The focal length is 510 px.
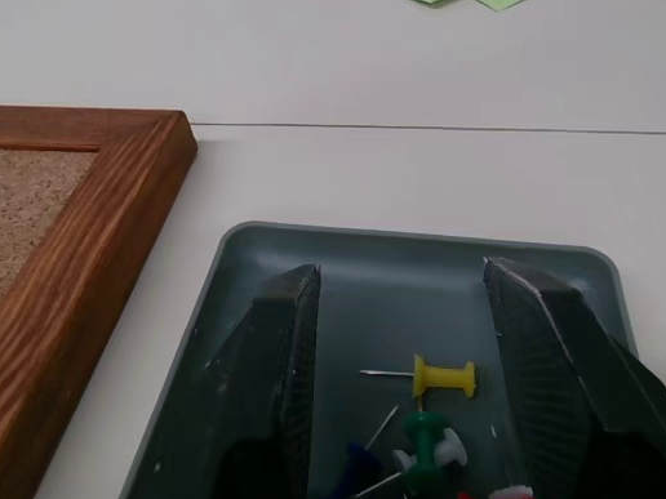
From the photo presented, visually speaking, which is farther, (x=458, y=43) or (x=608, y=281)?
(x=458, y=43)

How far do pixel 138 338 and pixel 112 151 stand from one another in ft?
0.178

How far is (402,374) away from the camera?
0.357 feet

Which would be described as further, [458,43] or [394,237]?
[458,43]

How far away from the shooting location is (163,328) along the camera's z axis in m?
0.124

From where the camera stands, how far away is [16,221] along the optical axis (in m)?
0.131

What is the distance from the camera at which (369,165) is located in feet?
0.509

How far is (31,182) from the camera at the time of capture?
14.1 centimetres

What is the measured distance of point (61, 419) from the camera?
0.108m

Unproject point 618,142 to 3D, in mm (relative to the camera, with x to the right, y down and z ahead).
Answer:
(91, -34, 155)

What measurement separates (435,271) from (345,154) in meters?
0.056

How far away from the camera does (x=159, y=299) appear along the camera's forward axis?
12.9 centimetres

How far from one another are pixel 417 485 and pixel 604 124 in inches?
5.12

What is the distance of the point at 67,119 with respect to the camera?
0.154 metres

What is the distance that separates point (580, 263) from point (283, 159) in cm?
9.1

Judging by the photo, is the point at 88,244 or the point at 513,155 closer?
the point at 88,244

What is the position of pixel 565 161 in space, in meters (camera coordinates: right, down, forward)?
(0.071, -0.027, 0.151)

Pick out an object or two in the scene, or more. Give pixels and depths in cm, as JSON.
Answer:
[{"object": "pushpins", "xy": [438, 432], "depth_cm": 9.9}, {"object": "tray", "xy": [399, 255], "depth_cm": 12.2}]
